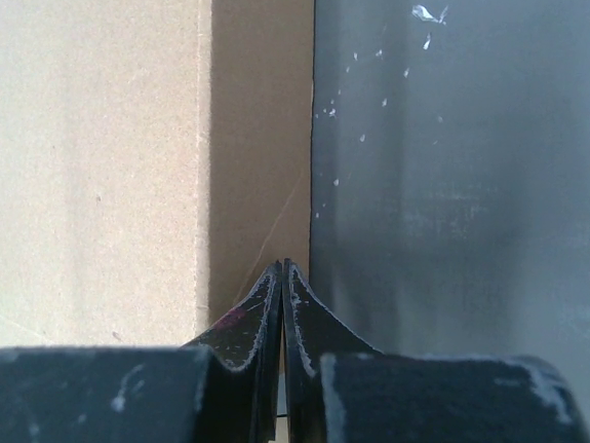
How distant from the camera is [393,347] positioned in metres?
0.16

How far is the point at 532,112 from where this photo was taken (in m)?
0.13

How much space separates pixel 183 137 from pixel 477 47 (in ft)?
0.34

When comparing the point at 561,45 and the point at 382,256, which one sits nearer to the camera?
the point at 561,45

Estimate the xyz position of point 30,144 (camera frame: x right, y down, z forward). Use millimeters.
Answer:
(-132, -38, 198)

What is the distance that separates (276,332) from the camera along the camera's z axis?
86 mm

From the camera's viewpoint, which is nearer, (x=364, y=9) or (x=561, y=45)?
(x=561, y=45)

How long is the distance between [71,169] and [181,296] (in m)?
0.09

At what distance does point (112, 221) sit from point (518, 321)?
15.3cm

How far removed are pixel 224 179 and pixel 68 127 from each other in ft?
0.30

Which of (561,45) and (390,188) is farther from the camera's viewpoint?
(390,188)

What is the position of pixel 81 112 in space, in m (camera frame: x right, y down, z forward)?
(-0.091, -0.046, 0.169)

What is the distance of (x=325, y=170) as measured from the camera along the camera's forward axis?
17.0cm

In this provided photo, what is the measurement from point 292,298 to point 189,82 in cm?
7.8

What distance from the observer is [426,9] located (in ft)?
0.47

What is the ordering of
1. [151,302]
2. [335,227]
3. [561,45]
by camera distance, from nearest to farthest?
[561,45], [151,302], [335,227]

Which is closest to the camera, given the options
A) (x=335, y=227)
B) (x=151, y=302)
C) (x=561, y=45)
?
(x=561, y=45)

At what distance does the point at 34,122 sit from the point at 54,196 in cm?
4.2

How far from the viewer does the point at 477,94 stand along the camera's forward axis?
5.35 inches

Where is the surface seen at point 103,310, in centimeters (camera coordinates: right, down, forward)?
(-7.9, 3.7, 16.6)

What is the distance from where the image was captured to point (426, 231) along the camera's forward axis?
149 millimetres

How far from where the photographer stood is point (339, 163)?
0.17 m

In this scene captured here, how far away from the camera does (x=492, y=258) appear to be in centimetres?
13.7
